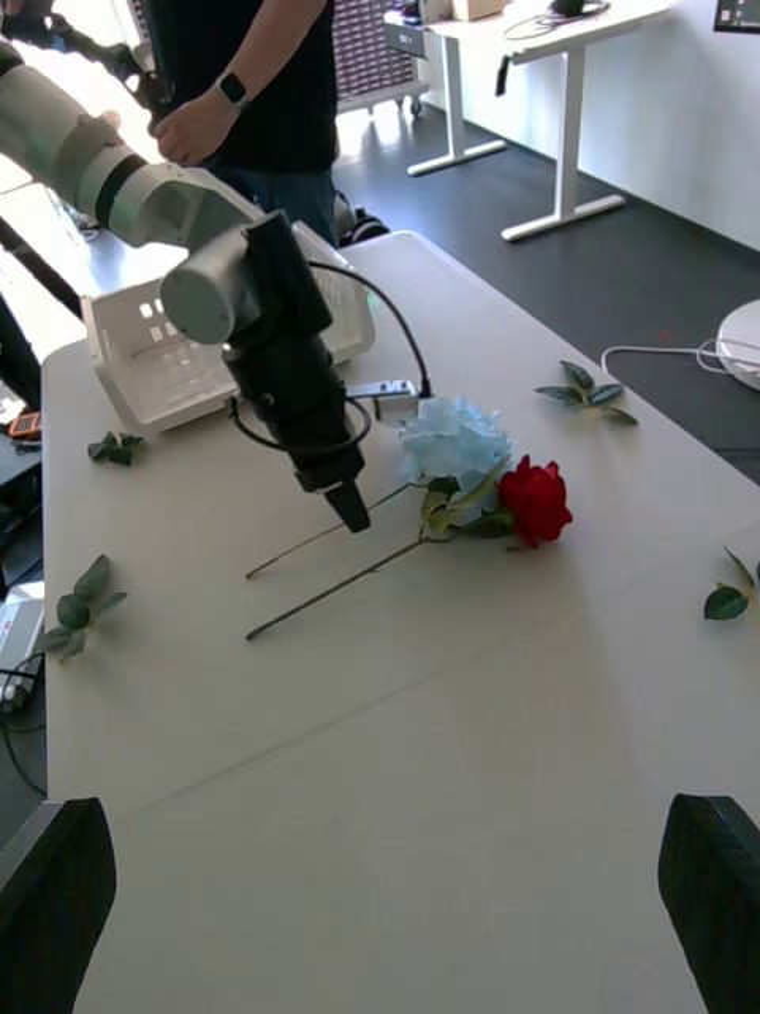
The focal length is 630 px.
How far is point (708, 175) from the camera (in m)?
2.381
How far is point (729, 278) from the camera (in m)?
2.270
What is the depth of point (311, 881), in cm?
44.6
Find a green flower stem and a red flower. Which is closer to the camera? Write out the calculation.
Green flower stem: at (410, 547), depth ~ 64.7 cm
Red flower: at (539, 504), depth ~ 58.6 cm
Comparison: 58.6 < 64.7
Closer to the camera: red flower
